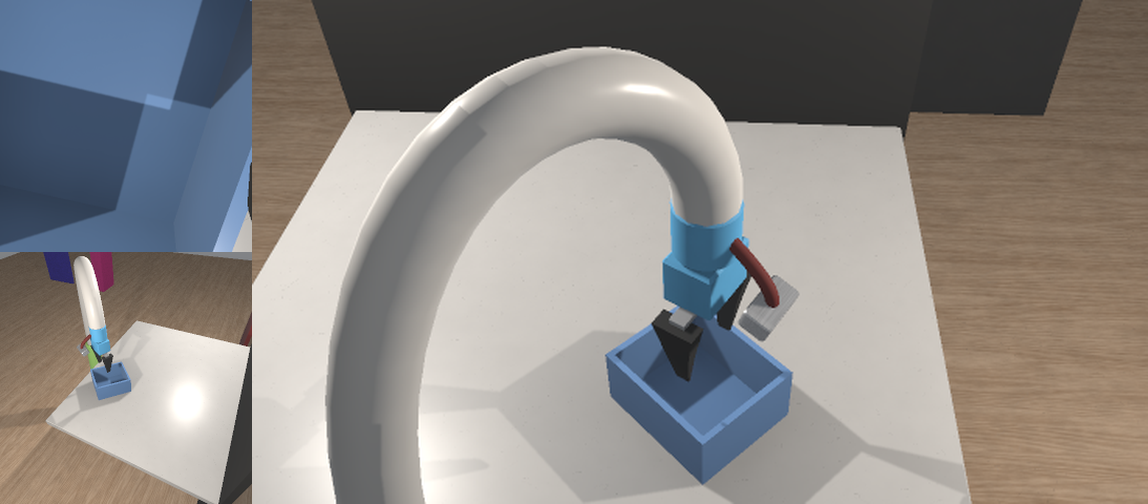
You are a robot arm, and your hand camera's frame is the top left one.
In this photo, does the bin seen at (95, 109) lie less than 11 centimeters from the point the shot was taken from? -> no
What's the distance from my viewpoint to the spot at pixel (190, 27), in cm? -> Depth: 24.3 centimeters.
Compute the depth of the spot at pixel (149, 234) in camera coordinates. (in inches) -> Roughly 11.0 inches.
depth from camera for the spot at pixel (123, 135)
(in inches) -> 10.7 inches from the camera.
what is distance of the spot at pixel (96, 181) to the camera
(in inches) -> The camera is 11.2 inches from the spot at pixel (96, 181).
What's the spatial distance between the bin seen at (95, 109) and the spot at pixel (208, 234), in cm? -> They're about 9.3 centimeters apart.
